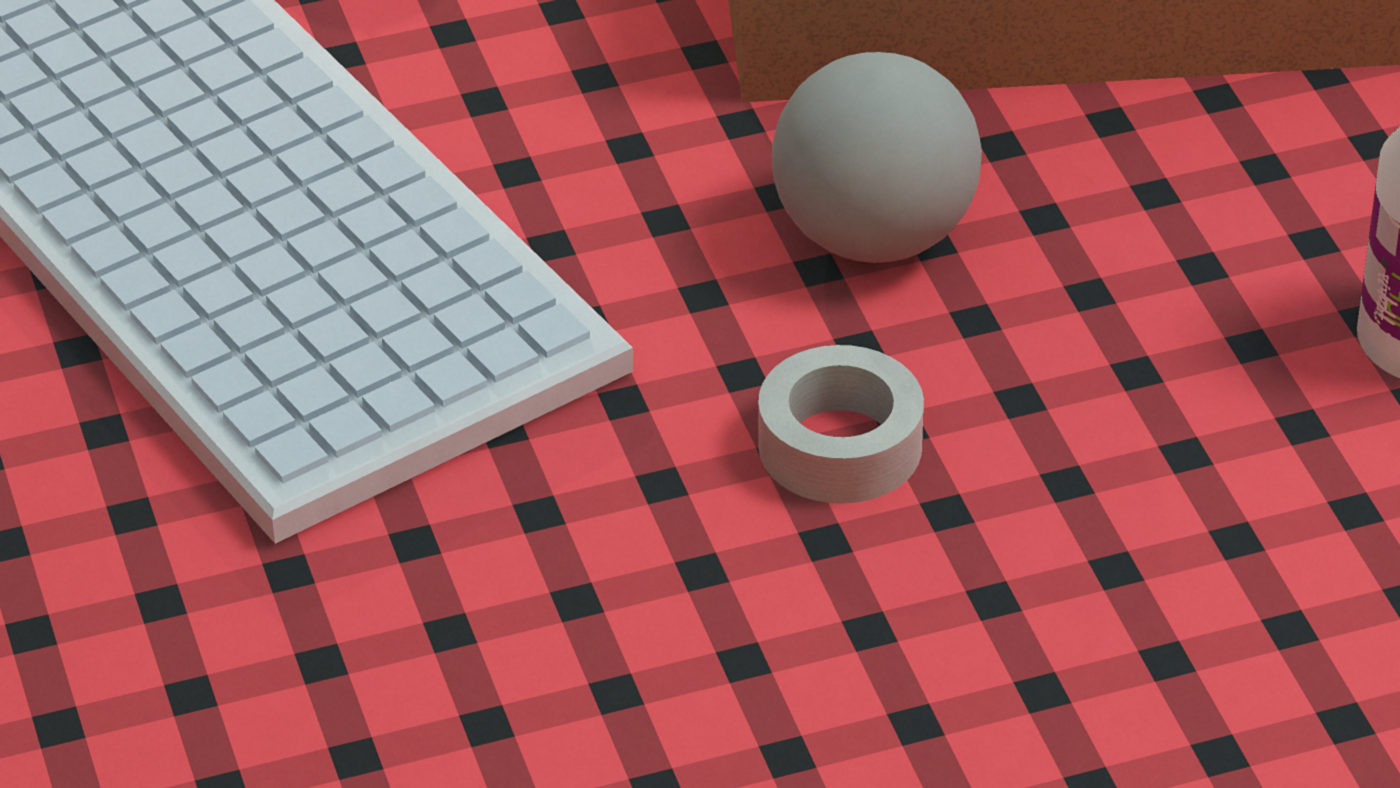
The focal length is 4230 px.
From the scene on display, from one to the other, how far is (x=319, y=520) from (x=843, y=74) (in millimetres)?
218

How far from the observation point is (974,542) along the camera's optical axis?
49.87 inches

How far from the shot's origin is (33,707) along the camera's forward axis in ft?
4.006

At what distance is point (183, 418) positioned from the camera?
1291 millimetres

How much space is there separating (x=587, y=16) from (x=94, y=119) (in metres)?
0.176

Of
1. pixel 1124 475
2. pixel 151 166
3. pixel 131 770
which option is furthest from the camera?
pixel 151 166

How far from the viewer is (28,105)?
1.395 m

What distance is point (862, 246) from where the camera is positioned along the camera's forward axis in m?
1.330

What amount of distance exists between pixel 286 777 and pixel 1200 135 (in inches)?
15.74

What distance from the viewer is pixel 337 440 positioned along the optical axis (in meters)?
1.277

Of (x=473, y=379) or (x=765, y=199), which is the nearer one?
(x=473, y=379)

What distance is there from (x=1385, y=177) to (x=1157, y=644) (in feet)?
0.536

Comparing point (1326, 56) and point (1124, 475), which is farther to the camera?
point (1326, 56)

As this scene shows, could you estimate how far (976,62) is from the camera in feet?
4.645

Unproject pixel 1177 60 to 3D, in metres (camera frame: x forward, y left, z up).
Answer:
(1.422, -0.160, 0.112)

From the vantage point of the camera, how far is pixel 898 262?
136.0 cm

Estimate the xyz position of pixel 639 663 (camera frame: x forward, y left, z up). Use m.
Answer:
(1.232, 0.018, -0.078)

